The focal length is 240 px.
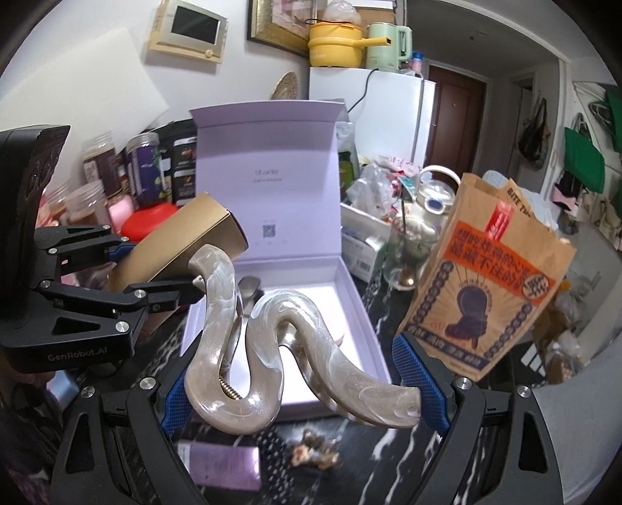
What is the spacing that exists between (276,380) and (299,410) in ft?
0.56

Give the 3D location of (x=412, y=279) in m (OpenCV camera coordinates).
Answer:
(0.192, 0.026, 0.404)

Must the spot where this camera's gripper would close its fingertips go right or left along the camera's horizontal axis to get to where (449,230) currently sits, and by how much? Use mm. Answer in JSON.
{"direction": "right", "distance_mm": 140}

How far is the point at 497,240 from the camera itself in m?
0.18

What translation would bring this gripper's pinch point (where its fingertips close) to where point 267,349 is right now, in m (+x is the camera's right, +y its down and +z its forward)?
(-0.015, -0.006, -0.047)

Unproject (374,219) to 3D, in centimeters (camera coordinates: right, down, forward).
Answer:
(11.3, -7.7, 38.2)

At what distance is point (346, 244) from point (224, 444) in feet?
1.17

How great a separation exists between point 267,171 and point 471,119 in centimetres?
376.3

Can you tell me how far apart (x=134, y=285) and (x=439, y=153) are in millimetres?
3893

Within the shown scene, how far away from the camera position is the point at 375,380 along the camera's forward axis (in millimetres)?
78

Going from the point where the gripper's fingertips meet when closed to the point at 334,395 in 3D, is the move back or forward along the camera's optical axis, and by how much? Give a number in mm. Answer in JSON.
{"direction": "back", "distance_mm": 55}

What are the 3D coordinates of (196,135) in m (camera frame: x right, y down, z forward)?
(-0.178, -0.210, 0.317)

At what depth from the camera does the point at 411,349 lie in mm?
93

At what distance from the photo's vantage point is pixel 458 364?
26.0 centimetres

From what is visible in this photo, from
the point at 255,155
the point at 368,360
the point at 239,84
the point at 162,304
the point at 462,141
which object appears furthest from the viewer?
the point at 462,141

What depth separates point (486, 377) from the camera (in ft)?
0.84

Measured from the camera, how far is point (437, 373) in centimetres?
7.5

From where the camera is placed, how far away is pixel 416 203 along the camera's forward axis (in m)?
0.43

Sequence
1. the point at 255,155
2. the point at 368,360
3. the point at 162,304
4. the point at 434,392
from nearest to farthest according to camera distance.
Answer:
the point at 434,392, the point at 162,304, the point at 368,360, the point at 255,155

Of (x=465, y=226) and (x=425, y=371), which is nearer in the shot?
(x=425, y=371)

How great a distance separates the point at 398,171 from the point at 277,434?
2.616 feet

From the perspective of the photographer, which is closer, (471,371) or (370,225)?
(471,371)

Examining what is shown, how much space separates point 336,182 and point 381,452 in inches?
14.75

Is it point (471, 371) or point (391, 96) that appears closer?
point (471, 371)

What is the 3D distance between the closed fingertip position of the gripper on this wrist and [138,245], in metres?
0.13

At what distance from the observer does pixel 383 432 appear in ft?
0.71

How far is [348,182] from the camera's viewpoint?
0.56 meters
